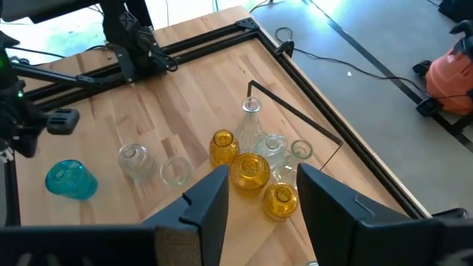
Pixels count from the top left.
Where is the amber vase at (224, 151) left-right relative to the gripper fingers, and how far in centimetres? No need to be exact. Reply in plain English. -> Approximately 4 centimetres to the left.
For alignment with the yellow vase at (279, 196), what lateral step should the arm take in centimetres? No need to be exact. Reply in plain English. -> Estimate: 5 centimetres to the right.
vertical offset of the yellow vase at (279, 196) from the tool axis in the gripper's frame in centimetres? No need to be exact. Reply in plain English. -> I'd say 18 centimetres down.
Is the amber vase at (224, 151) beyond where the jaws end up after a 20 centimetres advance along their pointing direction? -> yes
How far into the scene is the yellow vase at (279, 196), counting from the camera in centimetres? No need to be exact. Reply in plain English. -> 39 centimetres, roughly.
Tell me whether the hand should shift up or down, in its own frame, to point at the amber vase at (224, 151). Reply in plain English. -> It's down.
